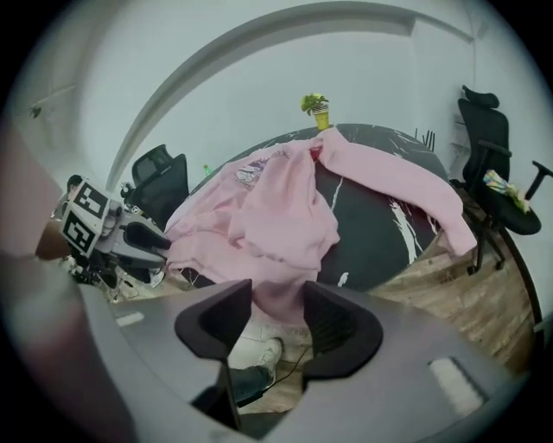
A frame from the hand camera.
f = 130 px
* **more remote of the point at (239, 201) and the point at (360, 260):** point at (239, 201)
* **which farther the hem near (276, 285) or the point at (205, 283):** point at (205, 283)
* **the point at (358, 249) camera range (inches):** 4.5
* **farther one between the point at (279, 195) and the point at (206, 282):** point at (279, 195)
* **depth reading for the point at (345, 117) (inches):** 28.6
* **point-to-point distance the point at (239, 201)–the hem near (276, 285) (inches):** 6.3
